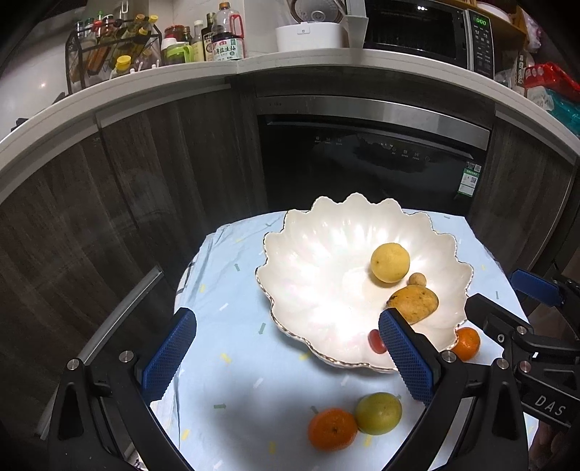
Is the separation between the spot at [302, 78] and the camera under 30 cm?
nope
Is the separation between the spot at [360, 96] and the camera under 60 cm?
yep
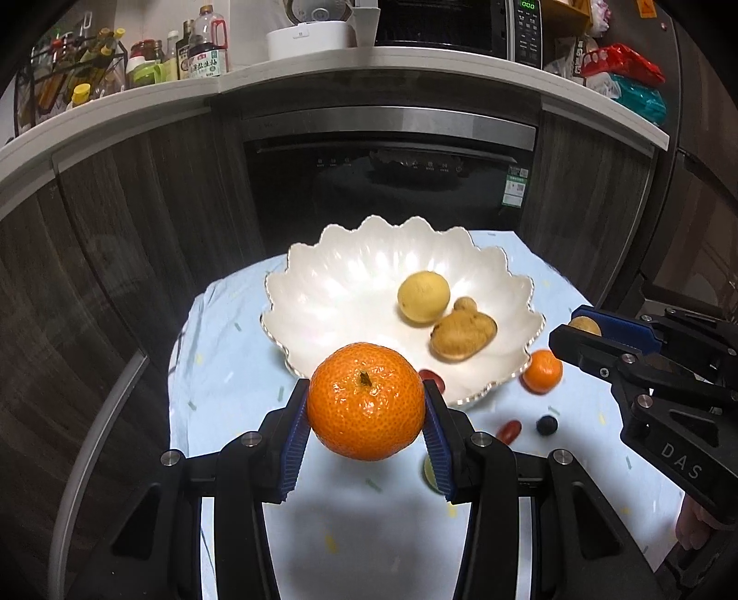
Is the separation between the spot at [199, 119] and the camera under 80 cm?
yep
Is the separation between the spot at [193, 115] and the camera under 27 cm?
nope
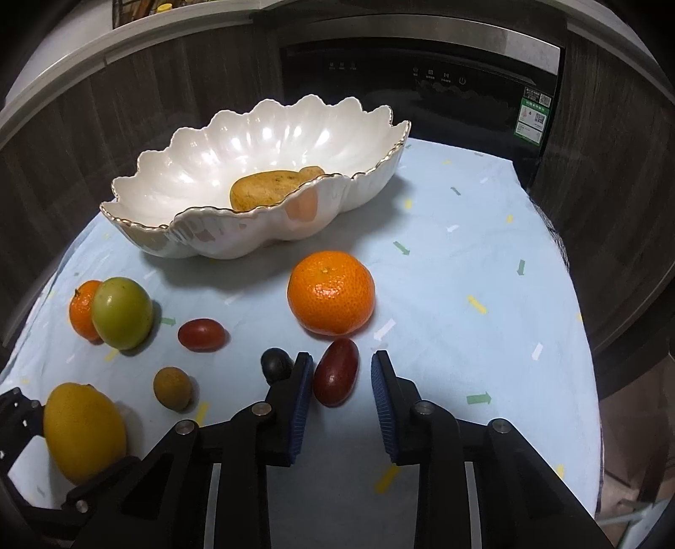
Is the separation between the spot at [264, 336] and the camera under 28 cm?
yep
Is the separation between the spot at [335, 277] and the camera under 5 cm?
nope
